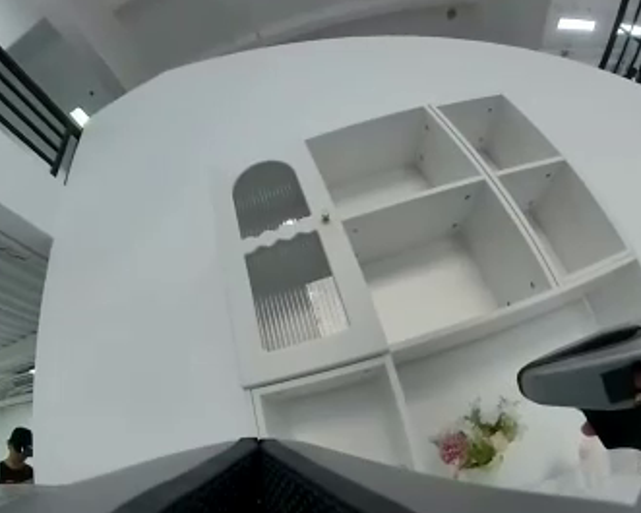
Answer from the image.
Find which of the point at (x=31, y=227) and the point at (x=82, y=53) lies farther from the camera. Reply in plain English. Comparing how far the point at (x=31, y=227) and the point at (x=82, y=53) are from the camera, the farther is the point at (x=82, y=53).
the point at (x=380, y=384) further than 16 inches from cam Yes.
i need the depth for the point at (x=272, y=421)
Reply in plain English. Relative to the camera, the point at (x=272, y=421) sits at a depth of 21.1 inches.
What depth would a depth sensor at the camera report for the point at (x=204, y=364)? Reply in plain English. From the lens, the point at (x=204, y=364) is about 30.4 inches away.
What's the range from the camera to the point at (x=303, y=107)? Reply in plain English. The estimated depth of the point at (x=303, y=107) from the camera is 49.4 inches.
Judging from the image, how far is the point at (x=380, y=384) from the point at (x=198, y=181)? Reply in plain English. Taking depth into account, the point at (x=380, y=384) and the point at (x=198, y=181) are 40.2 inches apart.
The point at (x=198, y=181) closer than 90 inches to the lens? Yes.
